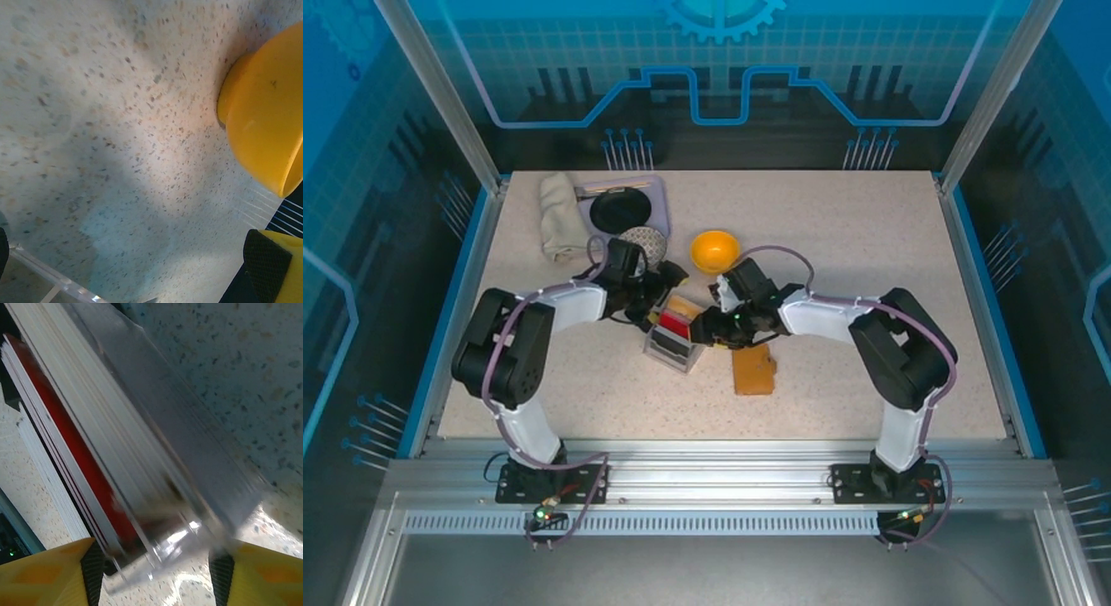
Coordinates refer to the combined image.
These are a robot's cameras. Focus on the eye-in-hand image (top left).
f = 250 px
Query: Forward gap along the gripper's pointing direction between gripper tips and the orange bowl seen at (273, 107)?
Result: 5.2 centimetres.
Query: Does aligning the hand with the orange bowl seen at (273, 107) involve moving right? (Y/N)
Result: Y.
